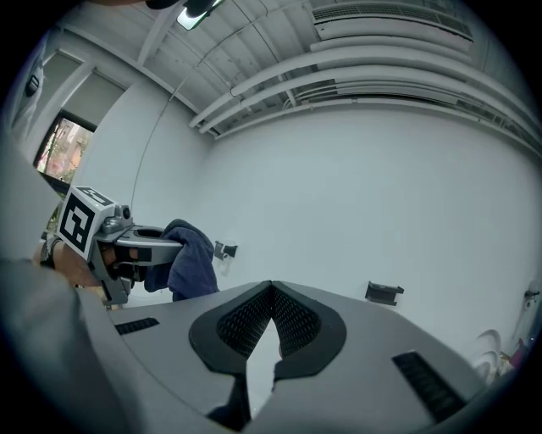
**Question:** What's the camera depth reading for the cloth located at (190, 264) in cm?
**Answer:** 14cm

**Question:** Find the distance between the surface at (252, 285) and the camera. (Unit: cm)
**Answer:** 10cm

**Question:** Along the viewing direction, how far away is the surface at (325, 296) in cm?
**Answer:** 8cm

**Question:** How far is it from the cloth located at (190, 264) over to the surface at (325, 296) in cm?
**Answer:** 15cm

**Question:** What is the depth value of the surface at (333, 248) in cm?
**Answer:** 69cm

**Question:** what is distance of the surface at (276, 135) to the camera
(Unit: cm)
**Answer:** 119cm

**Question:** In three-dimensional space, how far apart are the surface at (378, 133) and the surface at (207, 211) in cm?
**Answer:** 177cm

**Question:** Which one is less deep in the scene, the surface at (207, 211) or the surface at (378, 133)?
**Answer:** The surface at (378, 133)

